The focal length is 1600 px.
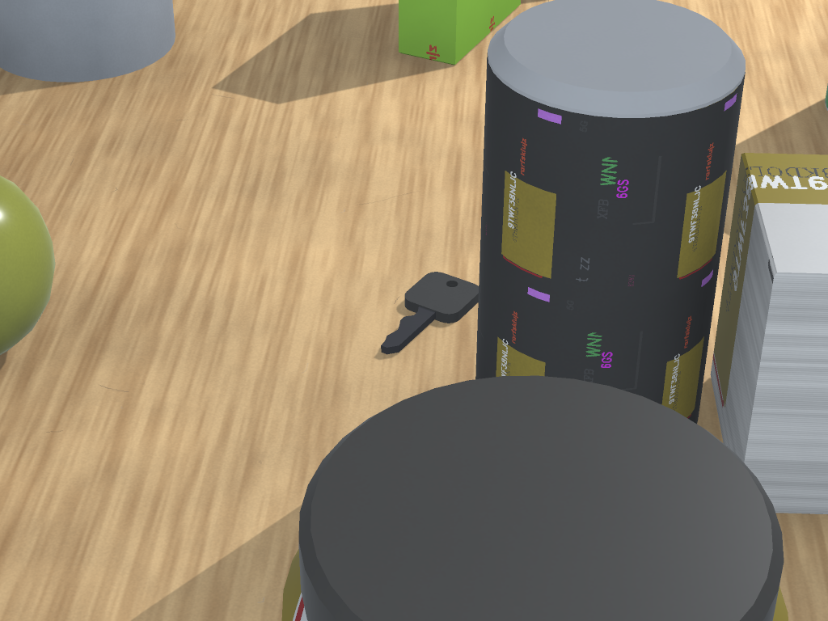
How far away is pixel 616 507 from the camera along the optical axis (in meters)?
0.262

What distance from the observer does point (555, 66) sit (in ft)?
1.301

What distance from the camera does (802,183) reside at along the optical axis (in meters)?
0.435

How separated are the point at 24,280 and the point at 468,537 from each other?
254 mm

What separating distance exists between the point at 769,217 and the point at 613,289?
0.047m

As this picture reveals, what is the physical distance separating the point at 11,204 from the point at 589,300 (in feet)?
0.585

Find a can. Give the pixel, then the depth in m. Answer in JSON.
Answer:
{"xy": [606, 195], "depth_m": 0.397}

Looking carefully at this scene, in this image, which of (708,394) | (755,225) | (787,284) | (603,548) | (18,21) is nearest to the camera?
(603,548)

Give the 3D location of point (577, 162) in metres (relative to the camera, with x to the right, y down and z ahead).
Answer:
(0.040, -0.037, 0.394)

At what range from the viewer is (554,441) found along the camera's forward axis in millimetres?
276

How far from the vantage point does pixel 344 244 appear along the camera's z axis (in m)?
0.557

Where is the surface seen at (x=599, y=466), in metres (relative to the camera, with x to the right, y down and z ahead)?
(0.031, 0.026, 0.271)

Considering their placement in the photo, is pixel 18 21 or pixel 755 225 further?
pixel 18 21

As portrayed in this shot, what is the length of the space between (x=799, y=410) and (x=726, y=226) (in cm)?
15.8

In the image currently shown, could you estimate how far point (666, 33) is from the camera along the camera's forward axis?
1.355ft

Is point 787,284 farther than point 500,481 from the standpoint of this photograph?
Yes

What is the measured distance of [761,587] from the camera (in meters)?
0.247

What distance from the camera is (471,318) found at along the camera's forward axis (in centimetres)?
52.0
